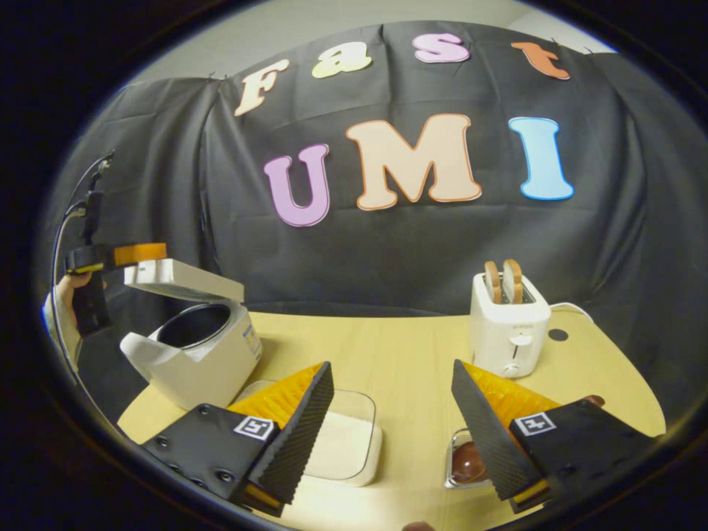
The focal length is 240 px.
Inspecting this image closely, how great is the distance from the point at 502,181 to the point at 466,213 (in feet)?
0.52

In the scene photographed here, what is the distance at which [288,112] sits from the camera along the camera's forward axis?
66.9 cm

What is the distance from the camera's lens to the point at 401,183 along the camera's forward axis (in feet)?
2.16

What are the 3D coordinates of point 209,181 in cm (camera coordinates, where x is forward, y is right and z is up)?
(81.1, -63.1, 39.9)

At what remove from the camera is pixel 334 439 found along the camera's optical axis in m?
0.28

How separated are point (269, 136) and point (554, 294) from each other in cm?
115.6

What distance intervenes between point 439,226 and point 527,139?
0.43 meters

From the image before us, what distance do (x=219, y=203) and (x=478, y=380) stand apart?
3.400 ft

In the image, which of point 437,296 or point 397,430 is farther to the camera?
point 437,296

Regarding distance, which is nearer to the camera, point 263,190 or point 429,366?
point 429,366

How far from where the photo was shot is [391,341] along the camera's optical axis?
0.56 m

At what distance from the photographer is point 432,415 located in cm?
31.3

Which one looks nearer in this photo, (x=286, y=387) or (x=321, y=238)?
(x=286, y=387)

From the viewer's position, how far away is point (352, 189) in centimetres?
71.2

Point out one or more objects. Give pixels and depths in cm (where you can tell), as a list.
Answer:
- lid [184, 278]
- small clear holder [453, 473]
- worktop [400, 354]: 50.2 cm
- dark inner pot [193, 326]: 45.9 cm

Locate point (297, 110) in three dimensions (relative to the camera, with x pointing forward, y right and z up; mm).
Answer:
(660, -231, 621)

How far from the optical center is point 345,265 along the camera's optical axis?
2.640 feet

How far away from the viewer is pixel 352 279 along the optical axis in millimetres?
813
